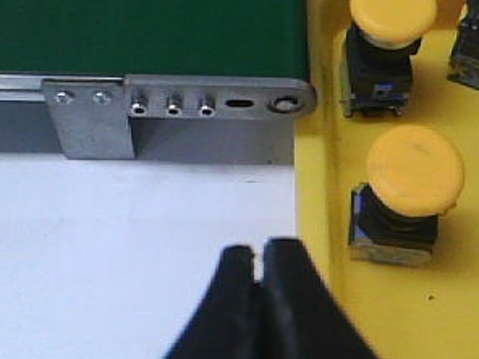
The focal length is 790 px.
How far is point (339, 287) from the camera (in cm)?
34.8
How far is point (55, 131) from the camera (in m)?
0.36
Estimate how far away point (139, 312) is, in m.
0.35
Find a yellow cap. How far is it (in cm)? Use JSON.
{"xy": [416, 170], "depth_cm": 30.2}
